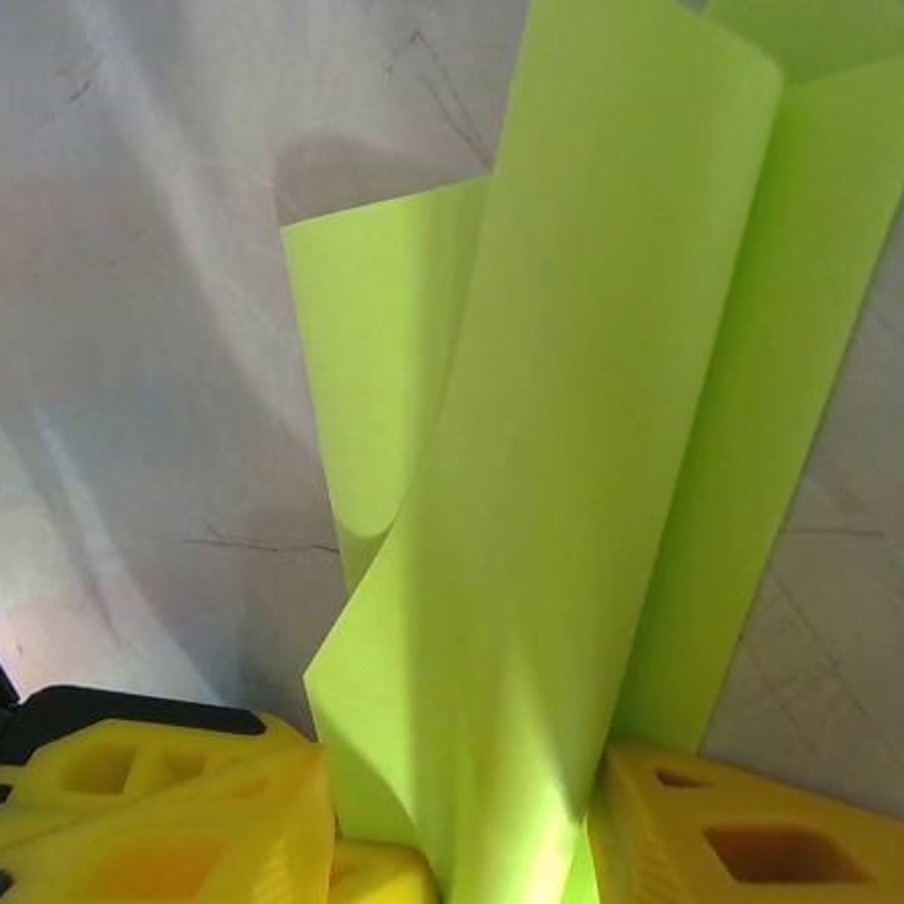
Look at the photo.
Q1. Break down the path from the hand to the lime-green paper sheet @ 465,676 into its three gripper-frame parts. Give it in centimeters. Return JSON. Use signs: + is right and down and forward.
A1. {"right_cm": 0, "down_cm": -1, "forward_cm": 1}

